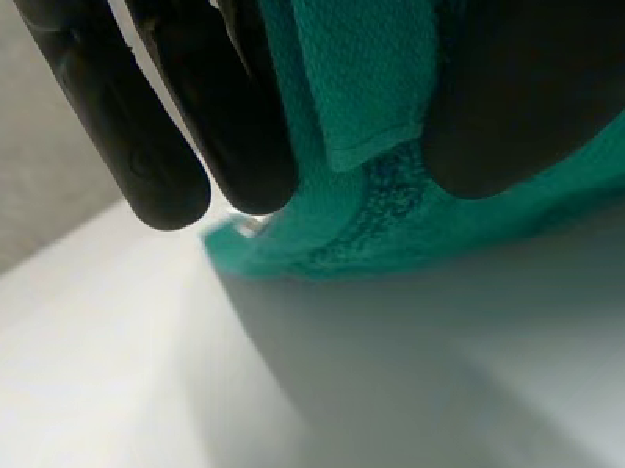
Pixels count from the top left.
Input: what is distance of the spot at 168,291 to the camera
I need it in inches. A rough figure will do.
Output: 15 inches
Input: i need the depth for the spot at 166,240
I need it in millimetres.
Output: 468 millimetres
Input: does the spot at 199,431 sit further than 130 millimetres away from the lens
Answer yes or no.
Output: Yes
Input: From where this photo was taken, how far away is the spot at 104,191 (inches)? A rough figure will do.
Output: 24 inches
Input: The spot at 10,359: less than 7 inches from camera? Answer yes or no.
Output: No
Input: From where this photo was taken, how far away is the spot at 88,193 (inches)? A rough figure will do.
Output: 24 inches
